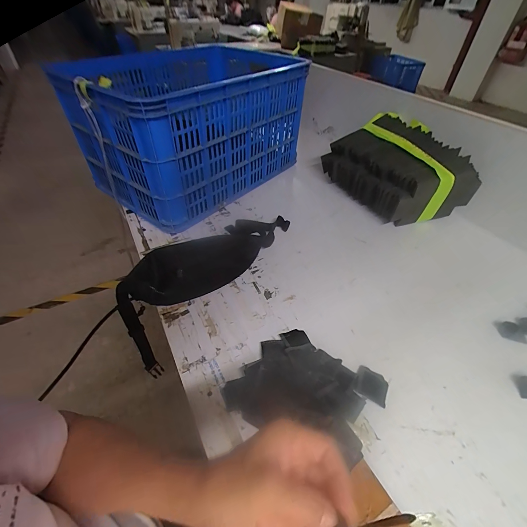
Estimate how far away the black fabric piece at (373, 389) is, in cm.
44.5
